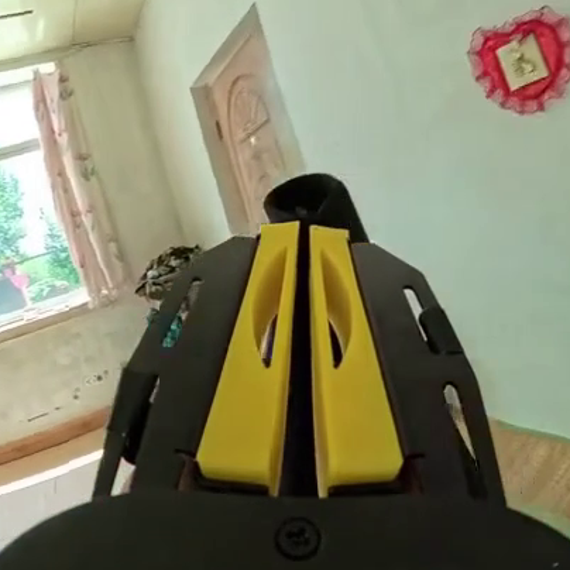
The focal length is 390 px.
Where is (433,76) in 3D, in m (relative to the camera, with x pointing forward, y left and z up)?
(1.018, -0.445, 0.613)

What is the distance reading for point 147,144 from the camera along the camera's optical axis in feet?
11.639

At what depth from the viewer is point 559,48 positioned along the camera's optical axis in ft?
2.238

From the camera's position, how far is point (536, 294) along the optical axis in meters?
0.947

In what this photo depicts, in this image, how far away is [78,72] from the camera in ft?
10.735

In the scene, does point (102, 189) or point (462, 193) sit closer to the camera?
point (462, 193)

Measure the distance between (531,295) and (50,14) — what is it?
4.037m

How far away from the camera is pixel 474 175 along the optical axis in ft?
3.356

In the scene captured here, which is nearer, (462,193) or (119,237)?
(462,193)

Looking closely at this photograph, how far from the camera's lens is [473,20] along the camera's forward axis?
83.9cm

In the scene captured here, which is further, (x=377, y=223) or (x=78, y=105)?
(x=78, y=105)

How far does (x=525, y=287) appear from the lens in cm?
97.2

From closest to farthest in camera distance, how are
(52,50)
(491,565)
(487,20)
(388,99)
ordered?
(491,565)
(487,20)
(388,99)
(52,50)

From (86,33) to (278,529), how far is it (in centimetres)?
439.4

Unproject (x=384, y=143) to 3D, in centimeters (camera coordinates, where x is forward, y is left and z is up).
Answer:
(127.9, -34.5, 48.6)

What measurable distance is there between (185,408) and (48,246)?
4184 millimetres

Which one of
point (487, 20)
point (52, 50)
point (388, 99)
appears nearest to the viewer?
point (487, 20)

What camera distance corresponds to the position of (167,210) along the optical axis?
11.940 feet

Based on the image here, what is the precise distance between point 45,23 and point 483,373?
417.8cm

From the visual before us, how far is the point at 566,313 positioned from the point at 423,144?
66.0 cm

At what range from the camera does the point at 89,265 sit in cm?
344.0

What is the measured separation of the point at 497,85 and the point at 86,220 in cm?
349.7

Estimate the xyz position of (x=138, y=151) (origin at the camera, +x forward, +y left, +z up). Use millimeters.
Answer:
(3527, 1427, 1254)
